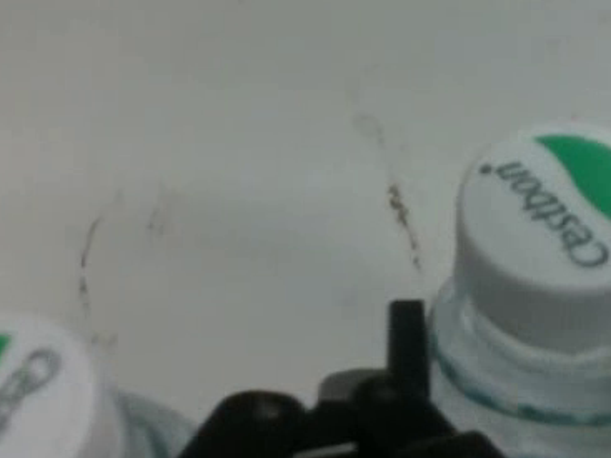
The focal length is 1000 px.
pixel (398, 82) depth estimate = 0.411 m
pixel (398, 82)–pixel (360, 107) distance = 0.020 m
dist pixel (400, 220) to pixel (193, 132) = 0.095 m
pixel (360, 107) depth from viewpoint = 0.405 m
